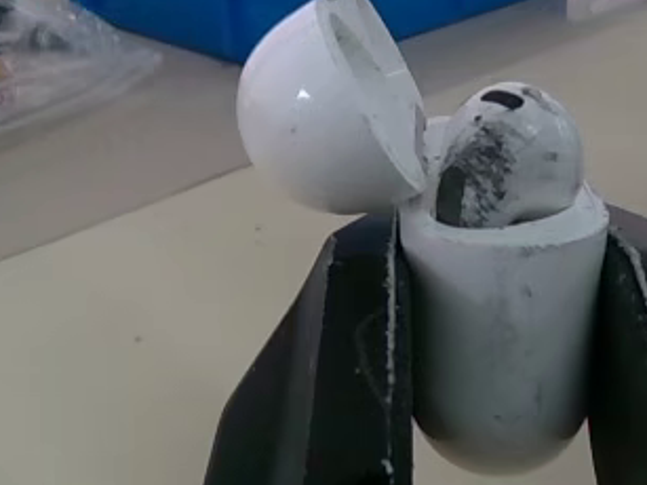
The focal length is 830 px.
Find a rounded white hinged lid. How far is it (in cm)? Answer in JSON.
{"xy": [327, 93], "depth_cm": 7.1}
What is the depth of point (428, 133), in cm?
8.5
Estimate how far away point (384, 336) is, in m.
0.068
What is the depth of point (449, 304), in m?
0.075
